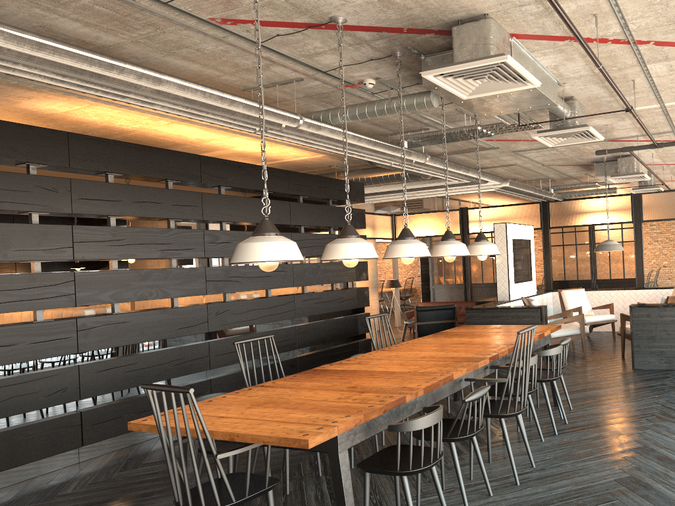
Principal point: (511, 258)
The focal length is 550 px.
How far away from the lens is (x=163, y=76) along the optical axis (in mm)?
3464

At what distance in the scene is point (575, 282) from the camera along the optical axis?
12776 mm

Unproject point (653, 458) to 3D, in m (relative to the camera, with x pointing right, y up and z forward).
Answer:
(1.04, -1.46, 4.00)

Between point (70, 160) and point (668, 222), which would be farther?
point (668, 222)

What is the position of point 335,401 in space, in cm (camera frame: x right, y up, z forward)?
(-95, -77, 296)

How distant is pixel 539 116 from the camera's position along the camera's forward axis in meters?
6.21

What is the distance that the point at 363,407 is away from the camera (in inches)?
110

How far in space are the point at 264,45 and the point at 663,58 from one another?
3066mm

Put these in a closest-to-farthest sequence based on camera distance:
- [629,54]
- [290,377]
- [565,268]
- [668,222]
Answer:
1. [290,377]
2. [629,54]
3. [565,268]
4. [668,222]

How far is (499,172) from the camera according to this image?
394 inches

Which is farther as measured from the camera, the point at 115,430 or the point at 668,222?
the point at 668,222

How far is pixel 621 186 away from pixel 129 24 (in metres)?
10.8

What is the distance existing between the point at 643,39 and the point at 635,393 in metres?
3.58

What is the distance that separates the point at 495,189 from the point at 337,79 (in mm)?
5117

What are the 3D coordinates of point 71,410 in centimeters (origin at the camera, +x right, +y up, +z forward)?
(-361, -125, 451)

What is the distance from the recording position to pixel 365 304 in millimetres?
8090

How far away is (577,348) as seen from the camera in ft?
29.1

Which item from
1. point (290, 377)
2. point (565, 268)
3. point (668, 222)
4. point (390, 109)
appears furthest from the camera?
point (668, 222)

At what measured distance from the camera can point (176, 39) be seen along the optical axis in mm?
3698

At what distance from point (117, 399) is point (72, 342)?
2.21 feet

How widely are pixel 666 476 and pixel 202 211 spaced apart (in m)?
5.06

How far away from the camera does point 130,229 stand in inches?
195

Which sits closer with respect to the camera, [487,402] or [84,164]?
[487,402]
